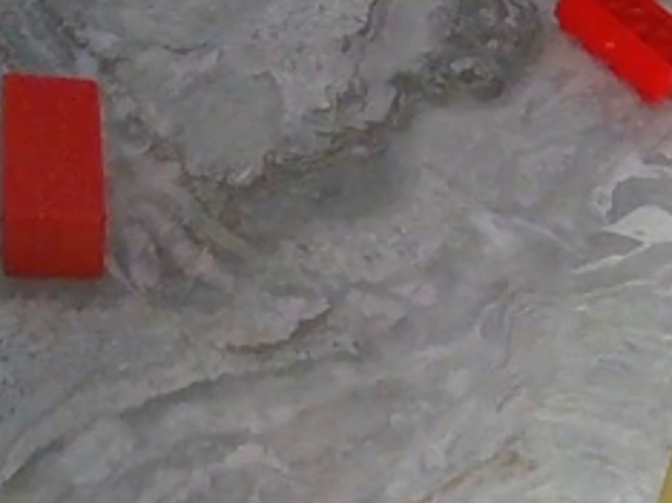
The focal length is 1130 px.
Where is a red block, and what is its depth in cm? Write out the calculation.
Location: (53, 182)
Endpoints: (53, 76), (53, 277)
Apparent span = 277 − 76 = 201 px
Real span ≈ 6.6 cm
Distance = focal length × real span ÷ apparent span = 1130 × 6.6 ÷ 201 = 37.1 cm
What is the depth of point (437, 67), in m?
0.47
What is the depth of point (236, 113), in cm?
41.8
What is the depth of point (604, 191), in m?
0.46
